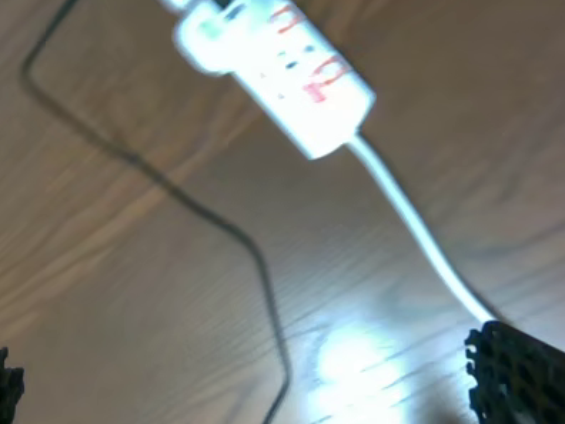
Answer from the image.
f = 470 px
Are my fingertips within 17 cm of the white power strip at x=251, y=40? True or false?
false
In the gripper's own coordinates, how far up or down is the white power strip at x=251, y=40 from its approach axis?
up by 3.9 cm
